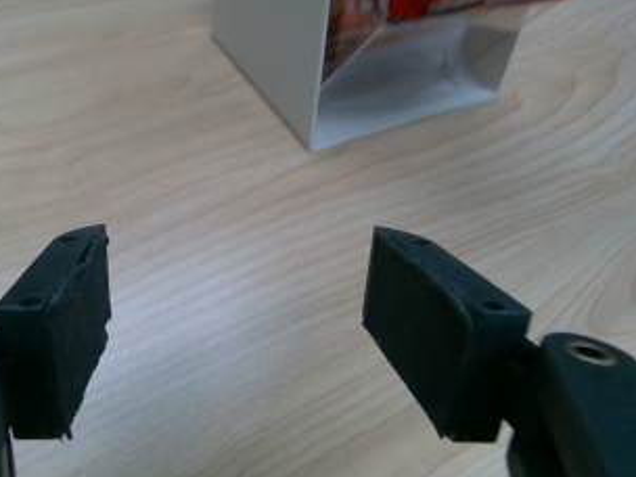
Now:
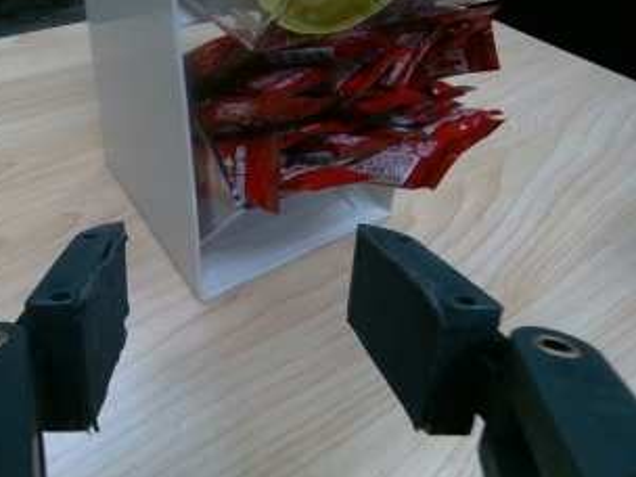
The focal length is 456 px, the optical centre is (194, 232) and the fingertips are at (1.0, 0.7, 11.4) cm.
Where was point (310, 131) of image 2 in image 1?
out of view
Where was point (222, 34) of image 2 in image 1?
out of view
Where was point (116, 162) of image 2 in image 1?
[223, 32]
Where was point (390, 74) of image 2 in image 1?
out of view
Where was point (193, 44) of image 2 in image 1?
out of view
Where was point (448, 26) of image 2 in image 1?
out of view
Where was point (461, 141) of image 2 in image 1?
out of view
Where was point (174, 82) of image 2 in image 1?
out of view
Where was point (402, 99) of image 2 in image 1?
out of view
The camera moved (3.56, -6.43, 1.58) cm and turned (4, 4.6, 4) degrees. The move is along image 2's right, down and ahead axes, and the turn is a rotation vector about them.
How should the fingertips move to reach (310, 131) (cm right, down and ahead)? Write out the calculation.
In image 1: out of view, so can't triangulate
Depth by eye ≈ 16.5 cm
Right of the camera = (x − centre x) × depth ÷ focal length = (310 − 194) × 16.5 ÷ 456 = 4.2 cm
Down from the camera = (y − centre y) × depth ÷ focal length = (131 − 232) × 16.5 ÷ 456 = -3.7 cm
From the fingertips = (right, down, depth) − fingertips = (4.2, -3.7, 16.5) − (1.0, 0.7, 11.4) = (3.2, -4.4, 5.1) cm
Would closing now pinch that exact spot? no
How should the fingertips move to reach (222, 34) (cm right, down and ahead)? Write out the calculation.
In image 1: out of view, so can't triangulate
Depth by eye ≈ 15.5 cm
Right of the camera = (x − centre x) × depth ÷ focal length = (222 − 194) × 15.5 ÷ 456 = 1.0 cm
Down from the camera = (y − centre y) × depth ÷ focal length = (34 − 232) × 15.5 ÷ 456 = -6.7 cm
From the fingertips = (right, down, depth) − fingertips = (1.0, -6.7, 15.5) − (1.0, 0.7, 11.4) = (0.0, -7.4, 4.1) cm
Would closing now pinch that exact spot? no
